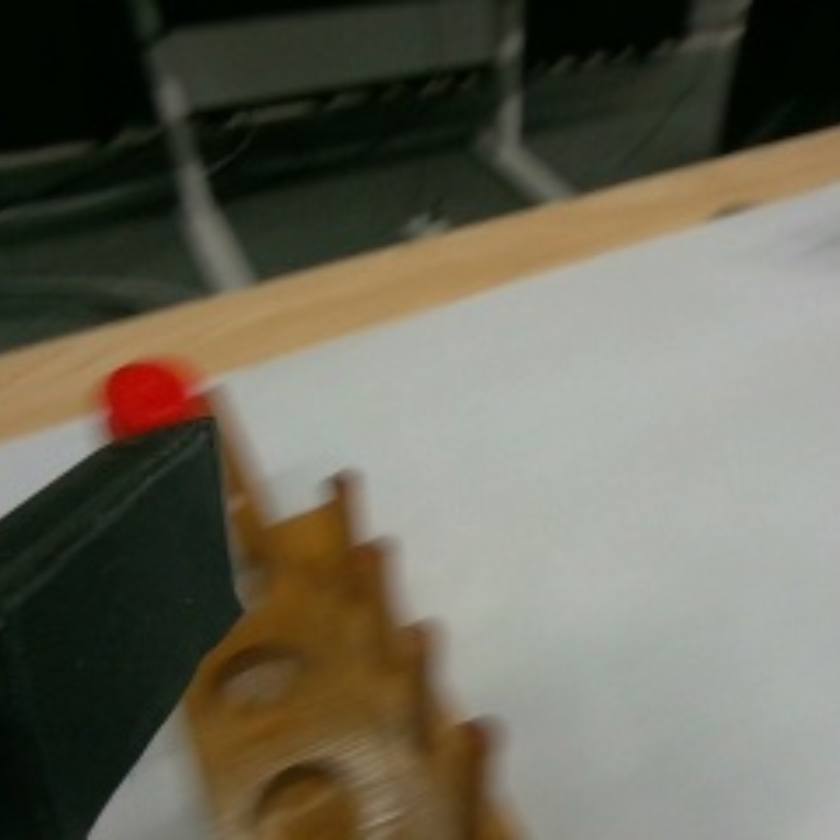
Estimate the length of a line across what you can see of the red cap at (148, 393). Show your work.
Real size ≈ 1.7 cm
Edge pixels: (110, 405), (190, 382)
Size in pixels = √((190 - 110)² + (405 - 382)²) = 83 px
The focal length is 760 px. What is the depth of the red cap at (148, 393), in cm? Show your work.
Distance = focal length · real size / size in pixels = 760 · 1.7 / 83 = 15.6 cm
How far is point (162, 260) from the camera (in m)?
1.553
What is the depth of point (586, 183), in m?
1.854
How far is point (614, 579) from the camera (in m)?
0.294
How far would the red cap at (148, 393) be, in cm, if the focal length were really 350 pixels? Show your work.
Distance = focal length · real size / size in pixels = 350 · 1.7 / 83 = 7.2 cm
